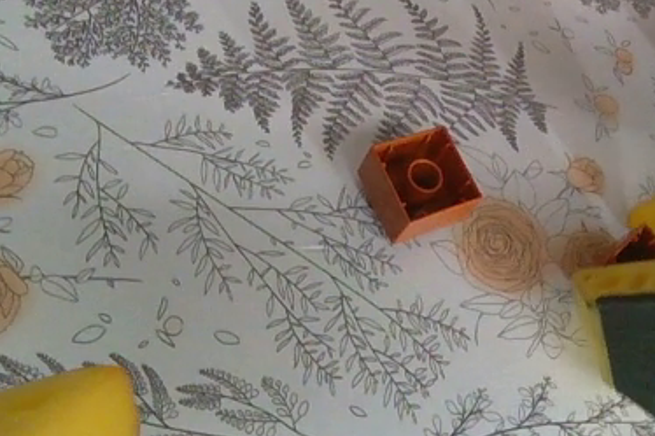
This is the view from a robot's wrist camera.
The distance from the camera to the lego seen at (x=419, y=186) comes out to 25 centimetres.
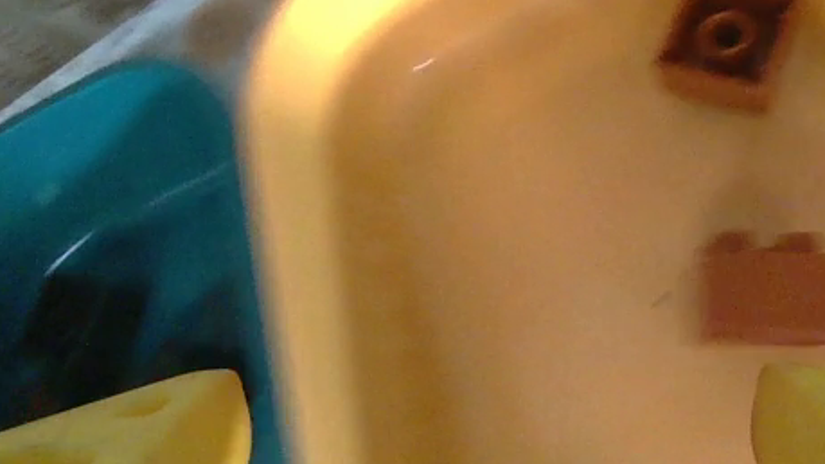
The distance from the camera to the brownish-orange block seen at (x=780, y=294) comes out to 16 centimetres.
